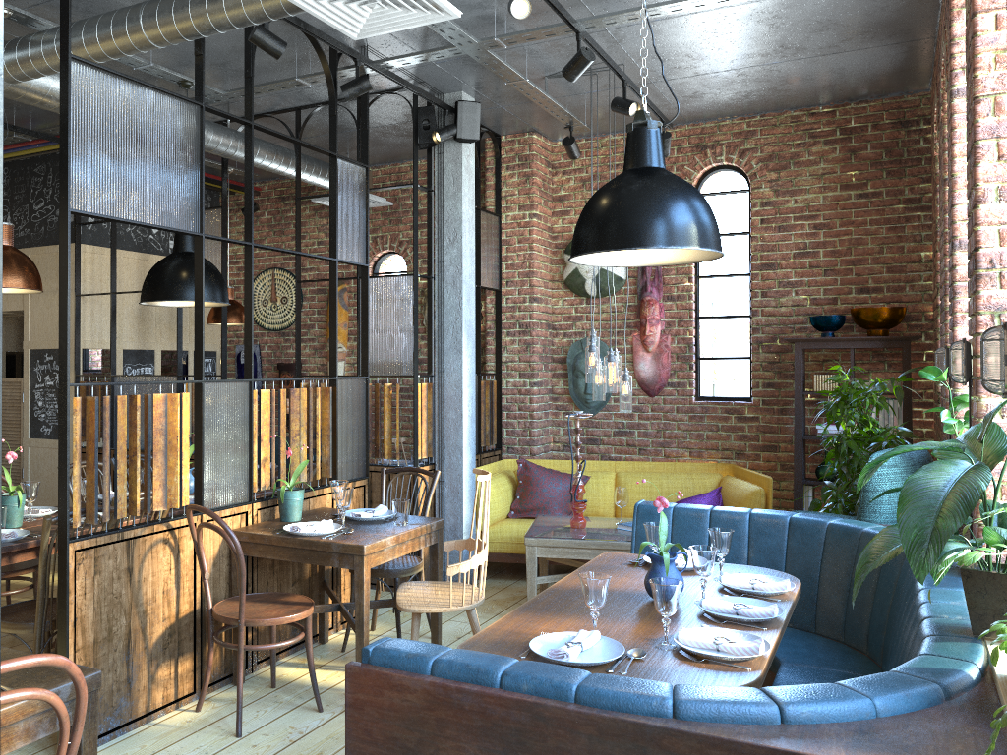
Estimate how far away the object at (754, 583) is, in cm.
321.4
